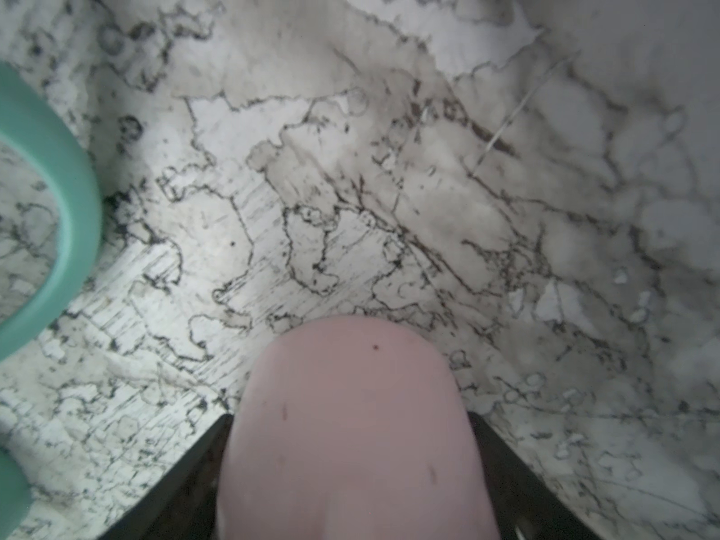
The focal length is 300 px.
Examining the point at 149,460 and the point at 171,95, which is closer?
the point at 171,95

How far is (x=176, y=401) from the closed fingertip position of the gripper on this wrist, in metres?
0.057

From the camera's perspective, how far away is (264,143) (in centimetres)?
6.9

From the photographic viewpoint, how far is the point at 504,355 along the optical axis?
9.3 centimetres

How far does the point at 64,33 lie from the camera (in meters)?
0.060

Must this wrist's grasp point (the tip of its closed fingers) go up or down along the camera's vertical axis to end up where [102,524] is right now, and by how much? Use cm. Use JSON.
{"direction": "down", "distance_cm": 4.6}

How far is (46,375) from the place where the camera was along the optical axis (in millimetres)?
92

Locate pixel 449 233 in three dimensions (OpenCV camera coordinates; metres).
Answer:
(0.023, -0.009, 0.078)

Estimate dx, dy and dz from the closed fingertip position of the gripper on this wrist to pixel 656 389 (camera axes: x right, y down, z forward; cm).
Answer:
(9.5, -1.3, 0.2)

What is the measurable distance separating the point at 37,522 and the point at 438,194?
19.0cm

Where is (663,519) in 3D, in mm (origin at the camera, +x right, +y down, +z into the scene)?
(116, 89, 123)

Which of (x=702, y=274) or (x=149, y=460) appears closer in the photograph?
(x=702, y=274)

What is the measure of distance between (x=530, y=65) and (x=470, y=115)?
0.048 ft

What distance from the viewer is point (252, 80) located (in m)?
0.064

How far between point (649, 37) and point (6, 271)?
0.163 meters

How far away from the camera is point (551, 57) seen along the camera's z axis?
0.064 metres

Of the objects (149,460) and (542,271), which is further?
(149,460)

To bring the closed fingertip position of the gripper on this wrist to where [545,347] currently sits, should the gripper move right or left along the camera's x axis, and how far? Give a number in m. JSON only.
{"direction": "right", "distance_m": 0.057}

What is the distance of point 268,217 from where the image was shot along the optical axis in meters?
0.075

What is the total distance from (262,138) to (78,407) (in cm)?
10.3

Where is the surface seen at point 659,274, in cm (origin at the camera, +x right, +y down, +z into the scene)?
(8.0, 0.1, 8.4)

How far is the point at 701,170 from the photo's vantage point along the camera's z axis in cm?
7.4

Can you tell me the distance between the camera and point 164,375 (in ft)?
0.304

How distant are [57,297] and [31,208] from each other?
0.024m

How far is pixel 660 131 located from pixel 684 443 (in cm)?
10.1
